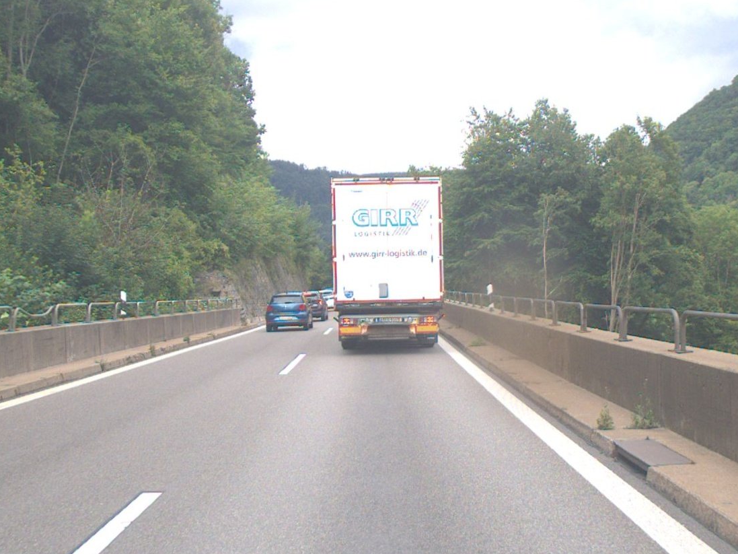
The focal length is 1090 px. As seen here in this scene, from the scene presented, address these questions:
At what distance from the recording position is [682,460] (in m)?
8.69

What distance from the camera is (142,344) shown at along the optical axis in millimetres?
28093

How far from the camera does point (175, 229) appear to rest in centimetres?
5269

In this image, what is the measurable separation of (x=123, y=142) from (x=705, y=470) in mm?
45403

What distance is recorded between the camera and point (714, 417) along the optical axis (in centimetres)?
914

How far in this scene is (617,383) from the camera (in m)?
12.9

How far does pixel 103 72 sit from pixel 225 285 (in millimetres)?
11515

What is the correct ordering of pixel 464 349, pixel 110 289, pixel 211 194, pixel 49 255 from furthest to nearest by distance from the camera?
pixel 211 194 > pixel 110 289 > pixel 49 255 > pixel 464 349

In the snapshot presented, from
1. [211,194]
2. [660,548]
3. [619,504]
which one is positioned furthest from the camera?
[211,194]

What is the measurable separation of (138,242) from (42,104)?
22.5ft

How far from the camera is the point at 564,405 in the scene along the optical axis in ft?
41.7

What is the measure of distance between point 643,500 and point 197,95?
1977 inches

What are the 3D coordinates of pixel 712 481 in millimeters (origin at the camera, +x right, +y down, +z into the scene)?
(2468, 1399, 7733)

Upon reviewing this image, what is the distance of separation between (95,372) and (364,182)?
743 centimetres

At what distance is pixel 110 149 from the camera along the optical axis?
174 ft

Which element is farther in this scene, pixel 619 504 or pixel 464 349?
pixel 464 349

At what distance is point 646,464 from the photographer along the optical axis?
29.6 feet

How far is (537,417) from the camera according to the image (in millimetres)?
12839

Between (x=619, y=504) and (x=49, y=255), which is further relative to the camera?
(x=49, y=255)

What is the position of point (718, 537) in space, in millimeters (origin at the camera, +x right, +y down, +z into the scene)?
(2160, 1534, 6652)

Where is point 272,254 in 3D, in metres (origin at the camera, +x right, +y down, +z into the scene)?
(-6.84, -1.53, 76.92)

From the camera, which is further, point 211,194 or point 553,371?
point 211,194

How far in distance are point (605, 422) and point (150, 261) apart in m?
39.0
